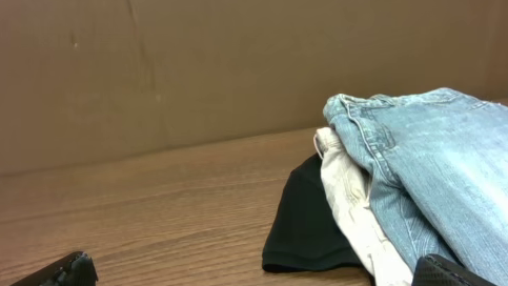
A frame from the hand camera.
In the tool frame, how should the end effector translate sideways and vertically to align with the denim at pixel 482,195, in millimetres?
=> 209 mm right / 99 mm down
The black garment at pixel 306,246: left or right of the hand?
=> Right
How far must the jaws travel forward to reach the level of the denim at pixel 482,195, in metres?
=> 0.195 m
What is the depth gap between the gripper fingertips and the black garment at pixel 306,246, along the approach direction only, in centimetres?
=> 20.5 cm
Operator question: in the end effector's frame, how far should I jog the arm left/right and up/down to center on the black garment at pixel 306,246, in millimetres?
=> 53 mm right / 168 mm down
